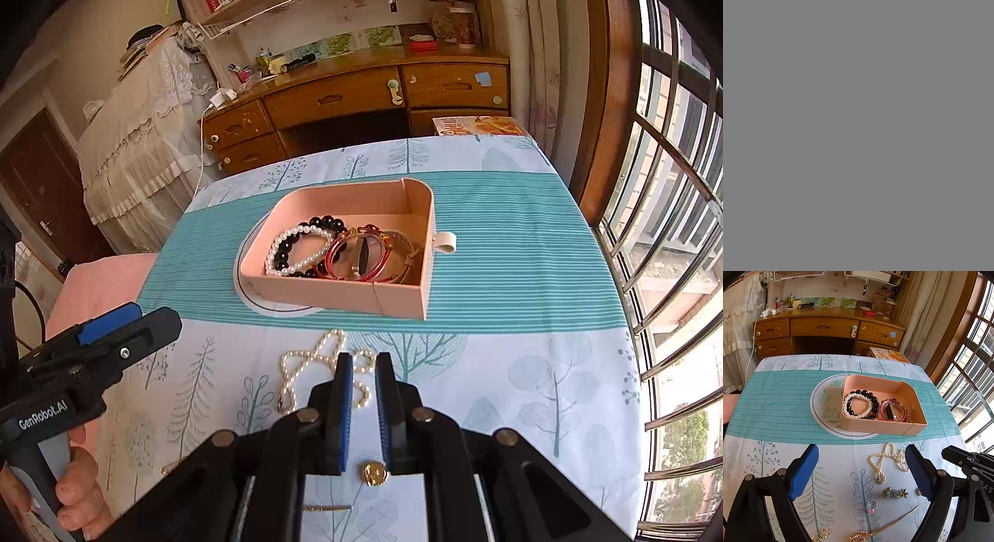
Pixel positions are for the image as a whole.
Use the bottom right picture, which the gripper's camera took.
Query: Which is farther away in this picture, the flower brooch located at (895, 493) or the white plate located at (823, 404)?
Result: The white plate
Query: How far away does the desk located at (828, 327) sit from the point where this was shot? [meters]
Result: 0.746 meters
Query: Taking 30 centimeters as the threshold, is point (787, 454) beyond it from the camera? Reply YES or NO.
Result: NO
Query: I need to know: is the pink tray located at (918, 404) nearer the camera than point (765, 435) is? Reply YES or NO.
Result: NO
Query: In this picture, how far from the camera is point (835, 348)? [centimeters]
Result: 95.8 centimeters
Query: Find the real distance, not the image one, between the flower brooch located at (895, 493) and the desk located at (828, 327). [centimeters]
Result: 93.9 centimeters
